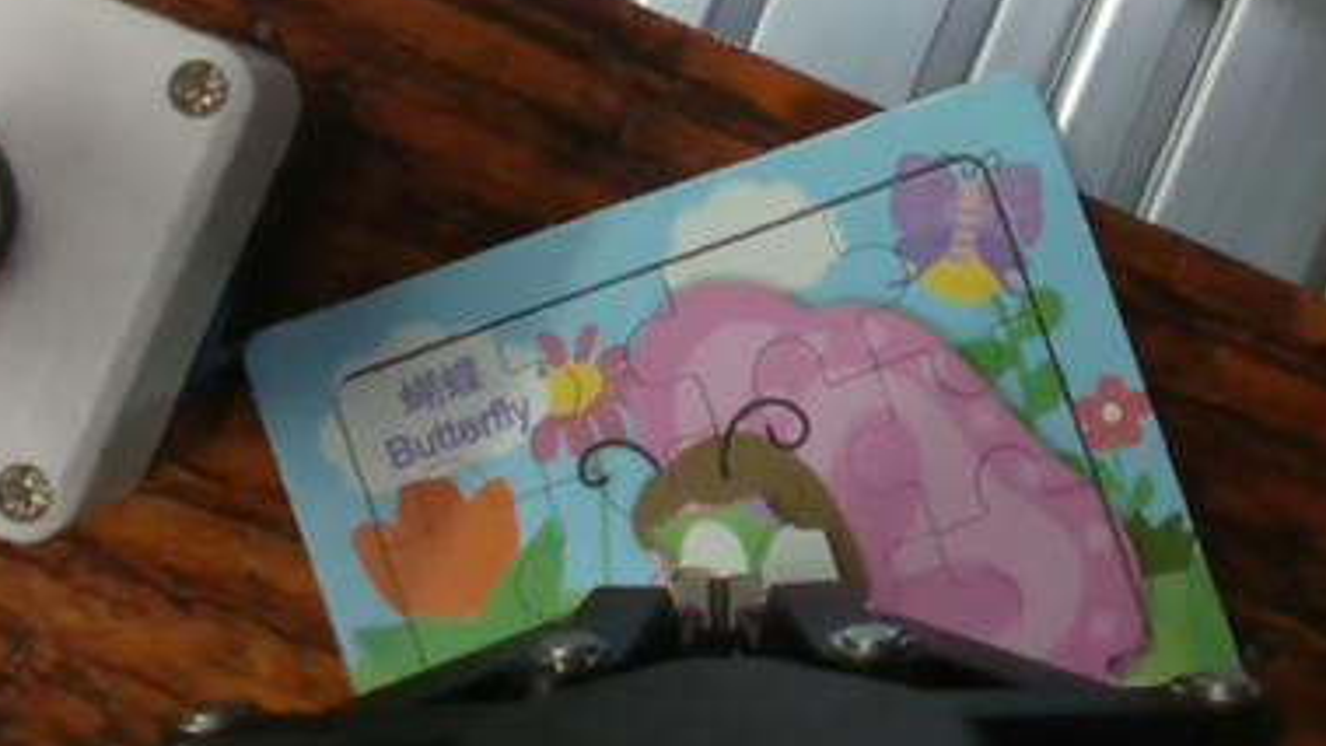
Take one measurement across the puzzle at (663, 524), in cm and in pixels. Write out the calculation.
Actual span ≈ 14.7 cm
Edges: (342, 635), (1133, 363)
Apparent span = sqrt((1133 - 342)^2 + (635 - 363)^2) = 836 px
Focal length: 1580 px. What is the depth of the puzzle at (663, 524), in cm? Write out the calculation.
Depth = focal length * actual span / apparent span = 1580 * 14.7 / 836 = 27.8 cm
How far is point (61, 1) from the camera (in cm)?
21.0
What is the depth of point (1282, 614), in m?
0.289
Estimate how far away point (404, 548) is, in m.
0.275
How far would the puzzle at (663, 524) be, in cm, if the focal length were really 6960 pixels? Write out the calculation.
Depth = focal length * actual span / apparent span = 6960 * 14.7 / 836 = 122.4 cm
